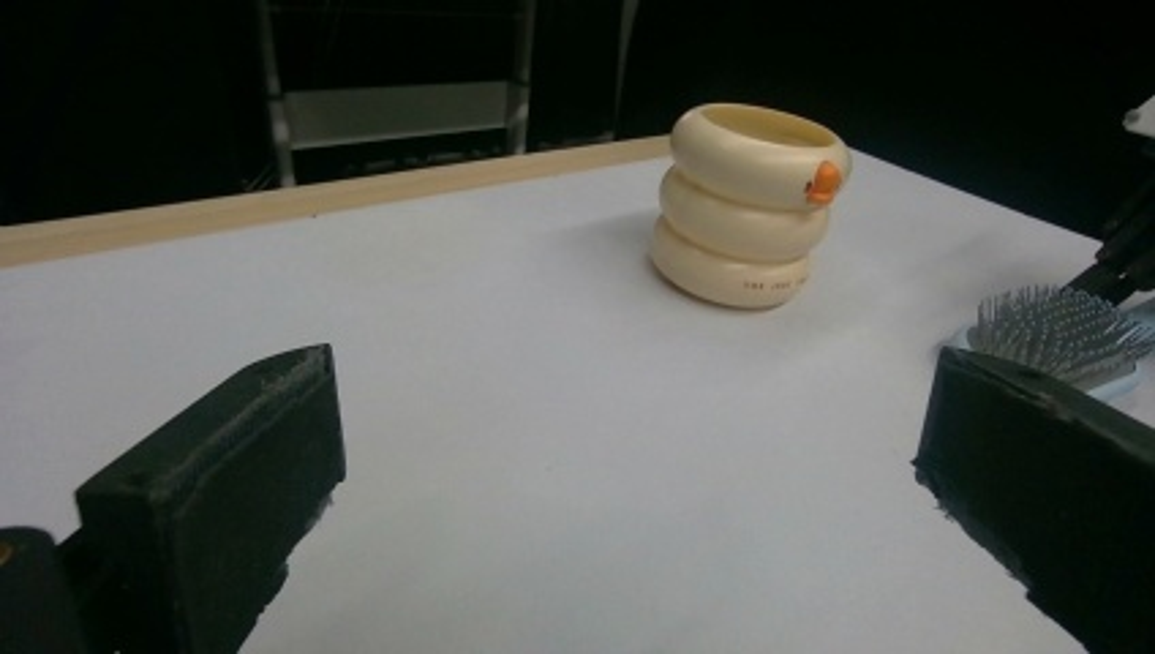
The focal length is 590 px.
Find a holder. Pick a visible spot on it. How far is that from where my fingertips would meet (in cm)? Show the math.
Where the fingertips would meet: pixel (631, 360), depth ≈ 11.2 cm
Holder: pixel (747, 205), depth ≈ 31.5 cm
Forward = object depth − fingertip depth = 31.5 − 11.2 = 20.3 cm
Right of the fingertips ≈ 8.2 cm
Down from the fingertips ≈ -7.1 cm
Straight-line distance = √(forward² + right² + down²) = √(20.3² + 8.2² + (-7.1)²) = 23.0 cm
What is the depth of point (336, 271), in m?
0.327
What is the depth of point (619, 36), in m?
2.369
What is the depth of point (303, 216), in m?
0.382
